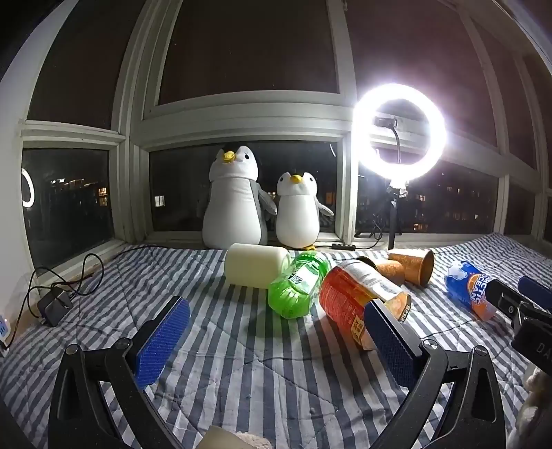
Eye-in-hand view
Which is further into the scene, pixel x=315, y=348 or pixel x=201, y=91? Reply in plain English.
Of pixel x=315, y=348 and pixel x=201, y=91, the more remote from the camera is pixel x=201, y=91.
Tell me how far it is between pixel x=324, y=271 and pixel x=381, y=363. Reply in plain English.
The distance of pixel x=324, y=271 from pixel x=381, y=363 is about 17 cm.
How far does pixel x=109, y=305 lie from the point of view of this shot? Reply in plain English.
The z-distance from the camera to pixel x=109, y=305 is 26 cm.
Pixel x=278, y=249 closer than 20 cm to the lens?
no
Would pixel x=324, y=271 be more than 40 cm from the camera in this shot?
no
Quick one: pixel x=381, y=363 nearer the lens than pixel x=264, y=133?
yes
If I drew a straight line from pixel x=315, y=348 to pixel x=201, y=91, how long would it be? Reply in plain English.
The vector from pixel x=315, y=348 to pixel x=201, y=91 has a length of 72 cm.
